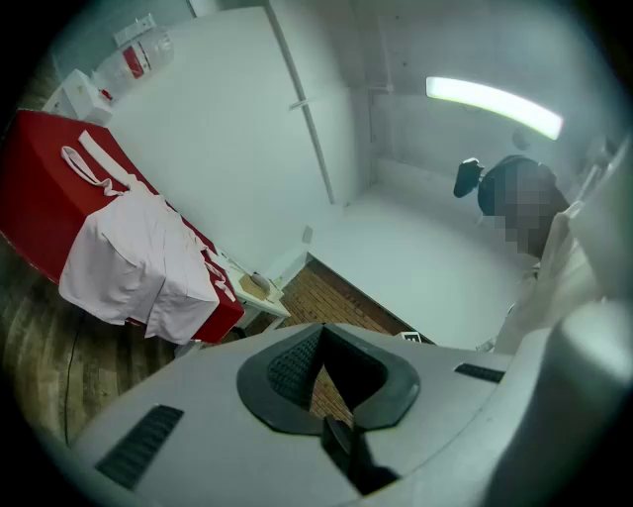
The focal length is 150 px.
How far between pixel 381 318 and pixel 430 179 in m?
1.86

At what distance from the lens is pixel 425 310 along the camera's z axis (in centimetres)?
119.9

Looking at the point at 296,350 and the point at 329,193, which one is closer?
the point at 296,350

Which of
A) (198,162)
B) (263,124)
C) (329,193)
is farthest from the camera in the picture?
(329,193)

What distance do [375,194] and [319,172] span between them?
1016mm

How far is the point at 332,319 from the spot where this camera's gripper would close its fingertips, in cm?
155.6

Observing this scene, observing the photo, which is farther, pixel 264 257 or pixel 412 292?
pixel 264 257

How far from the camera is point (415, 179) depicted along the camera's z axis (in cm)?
178.6

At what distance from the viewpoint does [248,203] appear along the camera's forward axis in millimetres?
1225

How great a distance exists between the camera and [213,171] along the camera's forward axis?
89.1 cm

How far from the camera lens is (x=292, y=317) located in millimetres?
1625

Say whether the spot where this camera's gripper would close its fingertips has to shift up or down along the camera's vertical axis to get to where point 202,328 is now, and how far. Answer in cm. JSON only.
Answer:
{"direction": "down", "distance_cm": 29.9}

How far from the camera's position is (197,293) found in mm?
464

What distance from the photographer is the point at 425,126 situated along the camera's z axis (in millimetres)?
1242

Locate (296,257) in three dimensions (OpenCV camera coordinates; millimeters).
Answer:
(-290, 87, 1831)

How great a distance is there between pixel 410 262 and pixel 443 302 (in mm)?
526

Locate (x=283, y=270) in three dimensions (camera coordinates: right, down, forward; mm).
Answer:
(-439, 241, 1773)

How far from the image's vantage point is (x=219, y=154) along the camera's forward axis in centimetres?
85.5

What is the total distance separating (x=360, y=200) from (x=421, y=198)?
92.6 cm

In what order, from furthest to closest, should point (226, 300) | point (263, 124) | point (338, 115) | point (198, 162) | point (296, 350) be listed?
point (338, 115) → point (263, 124) → point (198, 162) → point (226, 300) → point (296, 350)

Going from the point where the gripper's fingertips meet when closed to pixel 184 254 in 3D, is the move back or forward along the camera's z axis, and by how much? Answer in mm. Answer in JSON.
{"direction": "forward", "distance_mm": 450}

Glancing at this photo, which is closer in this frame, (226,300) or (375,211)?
(226,300)

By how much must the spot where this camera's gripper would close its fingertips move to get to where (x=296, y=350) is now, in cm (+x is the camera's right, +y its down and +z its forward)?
(-2.1, 0.2, -3.6)

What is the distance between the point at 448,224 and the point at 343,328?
2.25 meters

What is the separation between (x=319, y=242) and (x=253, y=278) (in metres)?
1.07

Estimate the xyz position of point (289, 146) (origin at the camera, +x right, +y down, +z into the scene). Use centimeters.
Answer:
(-27.9, -95.8, 119.7)

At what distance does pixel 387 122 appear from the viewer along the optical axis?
1.50 metres
